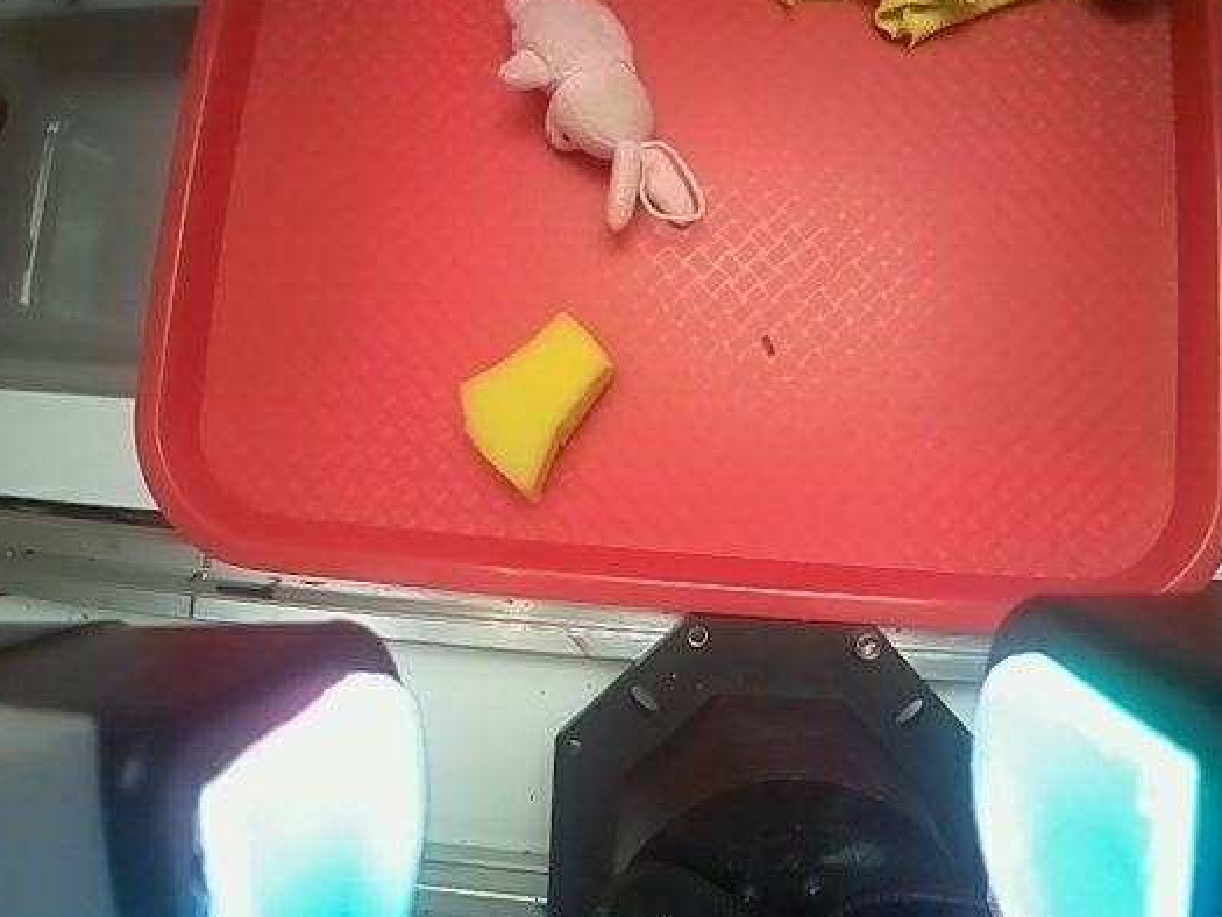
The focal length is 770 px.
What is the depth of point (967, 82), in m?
0.29
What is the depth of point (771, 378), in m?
0.29
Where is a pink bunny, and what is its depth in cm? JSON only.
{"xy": [576, 54], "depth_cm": 26.7}
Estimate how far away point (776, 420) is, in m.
0.28
